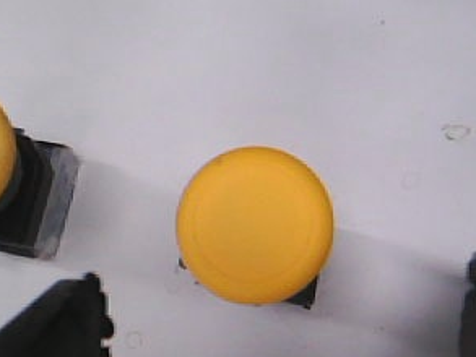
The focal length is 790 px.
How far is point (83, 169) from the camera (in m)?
0.271
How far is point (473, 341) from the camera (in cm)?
11.9
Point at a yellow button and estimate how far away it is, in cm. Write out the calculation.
Position in the image: (254, 216)
Edges: (255, 146), (255, 302)
Size in the image = 302 - 146 = 156 px
Physical size ≈ 3.8 cm
Depth = focal length · physical size / size in the image = 790 · 3.8 / 156 = 19.2 cm
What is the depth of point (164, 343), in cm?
25.6
